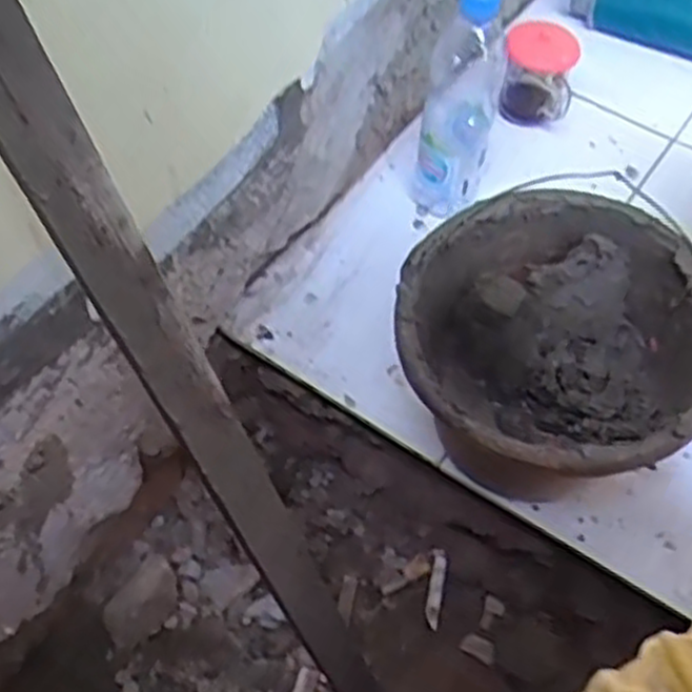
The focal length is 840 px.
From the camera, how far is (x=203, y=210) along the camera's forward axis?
652mm

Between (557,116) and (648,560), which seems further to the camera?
(557,116)

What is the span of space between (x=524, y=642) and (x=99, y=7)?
61.9cm

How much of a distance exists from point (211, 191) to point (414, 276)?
17.0cm

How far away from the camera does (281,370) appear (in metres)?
0.78

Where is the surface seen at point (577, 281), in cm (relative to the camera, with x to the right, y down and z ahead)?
(18.8, -5.2, 68.1)

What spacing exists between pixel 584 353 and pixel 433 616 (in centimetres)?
29.2

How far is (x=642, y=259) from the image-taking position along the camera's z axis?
2.233 ft

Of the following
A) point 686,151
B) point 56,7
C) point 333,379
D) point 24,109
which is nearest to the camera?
point 24,109

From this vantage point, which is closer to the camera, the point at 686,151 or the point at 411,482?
the point at 411,482

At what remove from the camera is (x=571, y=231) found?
0.70 metres

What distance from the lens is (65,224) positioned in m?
0.36

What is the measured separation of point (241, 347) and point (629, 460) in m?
0.39

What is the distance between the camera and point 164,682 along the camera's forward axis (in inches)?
29.67

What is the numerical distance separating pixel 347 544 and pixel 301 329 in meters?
0.22

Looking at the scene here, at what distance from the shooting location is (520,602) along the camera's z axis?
2.601 feet

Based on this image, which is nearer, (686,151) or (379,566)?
(379,566)

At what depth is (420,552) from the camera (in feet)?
2.69

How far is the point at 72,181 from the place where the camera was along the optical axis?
1.153 ft

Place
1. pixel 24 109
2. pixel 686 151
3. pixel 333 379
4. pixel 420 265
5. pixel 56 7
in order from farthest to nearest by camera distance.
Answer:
pixel 686 151
pixel 333 379
pixel 420 265
pixel 56 7
pixel 24 109

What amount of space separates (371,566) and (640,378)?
33.2 cm

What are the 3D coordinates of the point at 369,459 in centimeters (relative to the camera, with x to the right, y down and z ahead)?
(2.3, 11.0, 81.5)

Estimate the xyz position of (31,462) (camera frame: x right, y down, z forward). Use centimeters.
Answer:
(-22.8, 8.4, 60.9)
